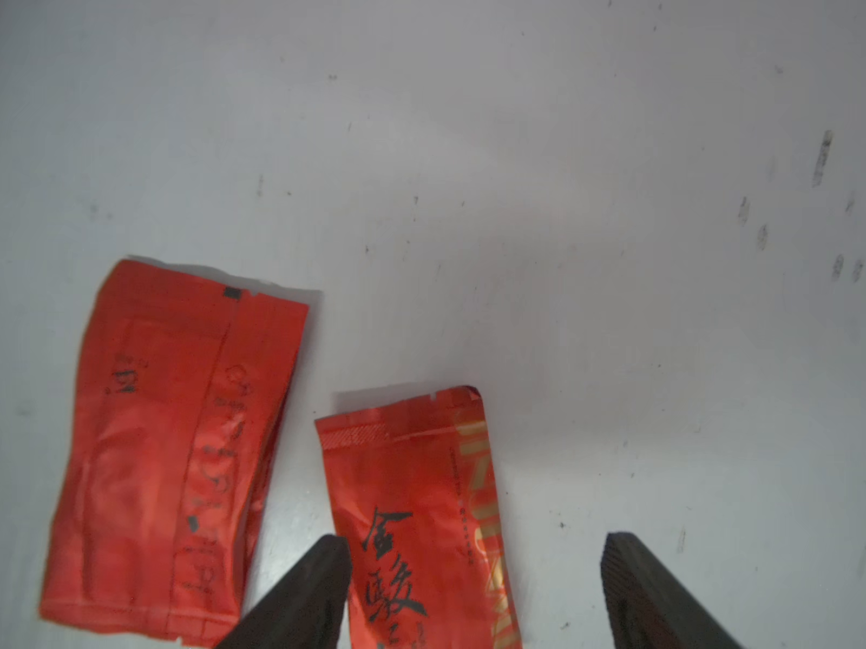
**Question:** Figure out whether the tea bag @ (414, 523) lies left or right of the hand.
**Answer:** left

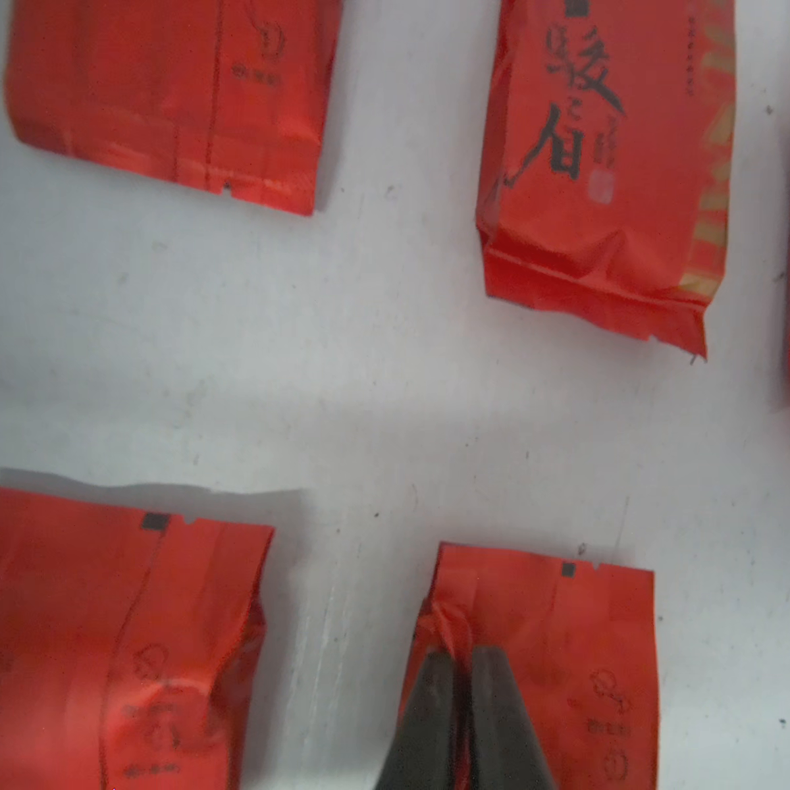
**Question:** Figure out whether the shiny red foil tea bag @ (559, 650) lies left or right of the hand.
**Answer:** right

